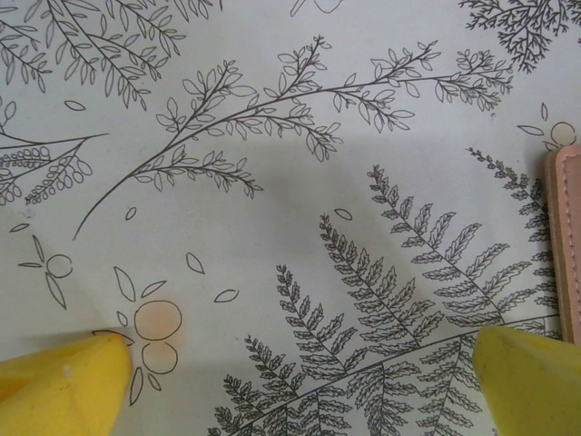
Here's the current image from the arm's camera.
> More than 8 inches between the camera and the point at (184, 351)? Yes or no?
no
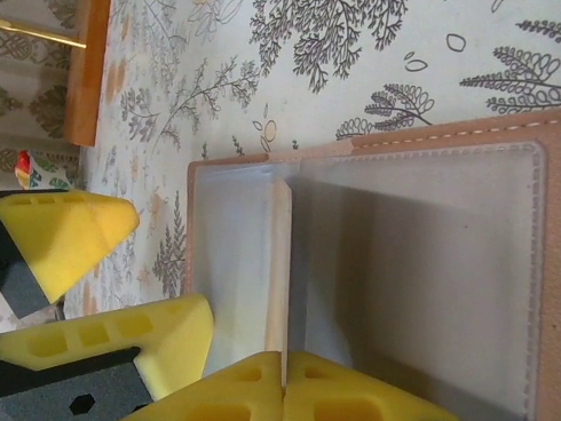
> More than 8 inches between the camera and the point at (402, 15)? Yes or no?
no
